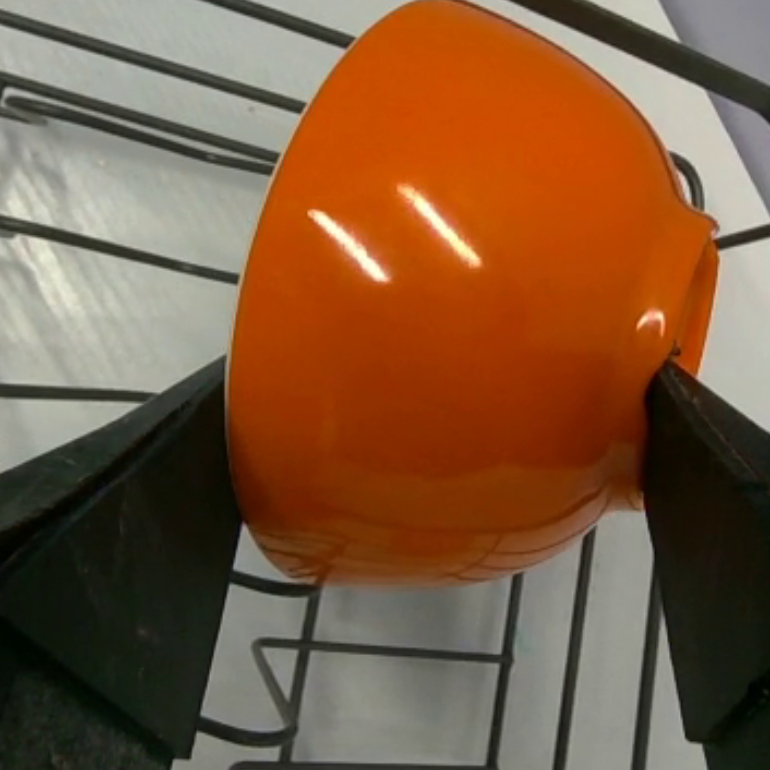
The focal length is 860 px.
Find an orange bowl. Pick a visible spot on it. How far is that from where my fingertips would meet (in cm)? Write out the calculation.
Where the fingertips would meet: pixel (445, 375), depth ≈ 14.9 cm
Orange bowl: pixel (480, 267), depth ≈ 11.9 cm
Forward = object depth - fingertip depth = 11.9 - 14.9 = -3.0 cm
Right of the fingertips ≈ 0.6 cm
Down from the fingertips ≈ -1.9 cm
Distance = √(forward² + right² + down²) = √((-3.0)² + 0.6² + (-1.9)²) = 3.6 cm
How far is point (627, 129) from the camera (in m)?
0.141
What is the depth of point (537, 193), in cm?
12.5
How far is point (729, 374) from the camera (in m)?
0.325
